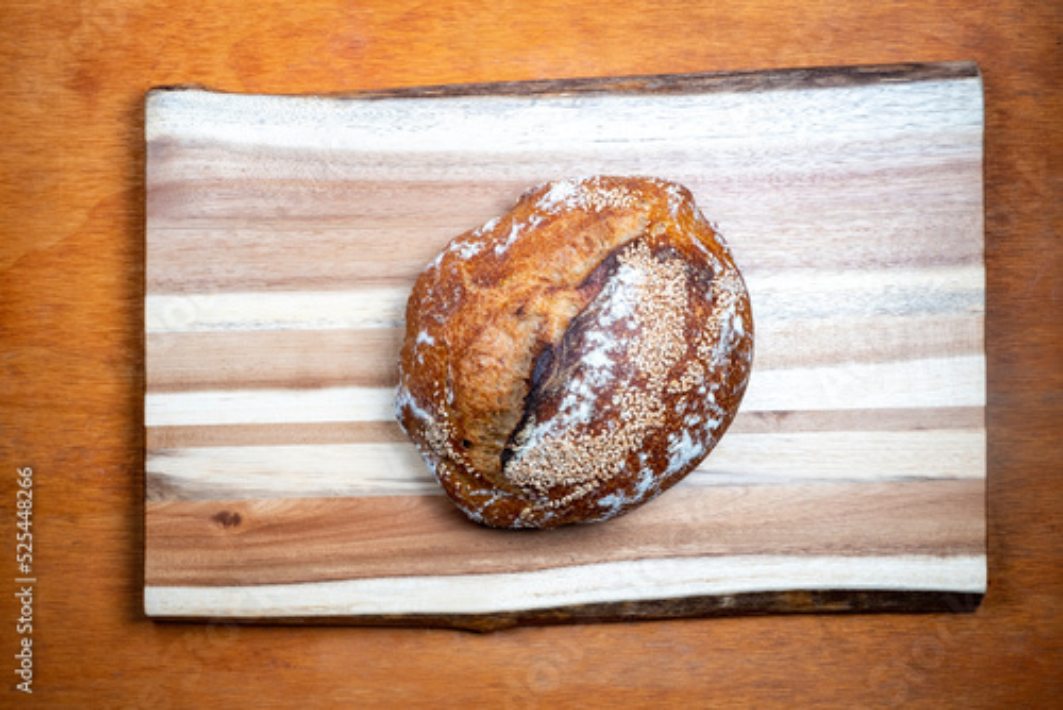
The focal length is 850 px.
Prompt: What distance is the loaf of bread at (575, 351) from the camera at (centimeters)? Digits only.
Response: 41.6

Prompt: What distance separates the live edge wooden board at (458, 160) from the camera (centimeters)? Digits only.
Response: 49.5

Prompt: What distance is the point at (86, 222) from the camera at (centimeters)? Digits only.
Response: 51.6

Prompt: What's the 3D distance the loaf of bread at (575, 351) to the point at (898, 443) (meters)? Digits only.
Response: 0.214

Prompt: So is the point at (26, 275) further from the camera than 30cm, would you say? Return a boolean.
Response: true

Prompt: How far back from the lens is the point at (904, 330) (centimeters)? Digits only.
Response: 49.2

